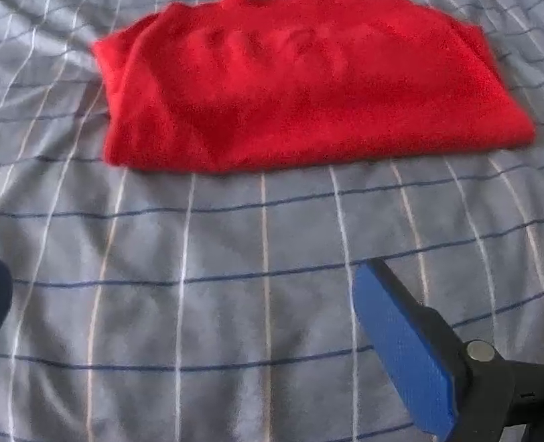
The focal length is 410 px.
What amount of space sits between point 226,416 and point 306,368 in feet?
0.165

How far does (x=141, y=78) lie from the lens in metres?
0.299

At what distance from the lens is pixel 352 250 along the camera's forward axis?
0.843 ft

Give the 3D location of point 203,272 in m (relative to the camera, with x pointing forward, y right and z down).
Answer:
(0.245, -0.040, 0.031)

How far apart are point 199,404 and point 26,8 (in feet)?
1.671

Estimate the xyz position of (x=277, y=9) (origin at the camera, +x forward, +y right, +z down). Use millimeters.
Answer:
(407, 14, -225)

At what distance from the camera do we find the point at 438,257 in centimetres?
25.6

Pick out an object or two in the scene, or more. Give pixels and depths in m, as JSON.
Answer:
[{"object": "bed", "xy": [117, 338], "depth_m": 0.219}, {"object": "red garment", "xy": [308, 80], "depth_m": 0.312}]

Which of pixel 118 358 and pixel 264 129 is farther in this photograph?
pixel 264 129

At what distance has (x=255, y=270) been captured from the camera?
248 millimetres

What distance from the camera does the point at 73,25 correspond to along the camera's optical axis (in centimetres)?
39.2

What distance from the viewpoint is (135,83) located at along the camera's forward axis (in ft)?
0.972

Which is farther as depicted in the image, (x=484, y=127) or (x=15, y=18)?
(x=15, y=18)

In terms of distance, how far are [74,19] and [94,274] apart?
0.334 meters

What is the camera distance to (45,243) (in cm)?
24.4

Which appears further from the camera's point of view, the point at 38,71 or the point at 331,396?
the point at 38,71

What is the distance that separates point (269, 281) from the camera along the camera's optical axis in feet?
0.804

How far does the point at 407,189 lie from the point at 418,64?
13.5 centimetres
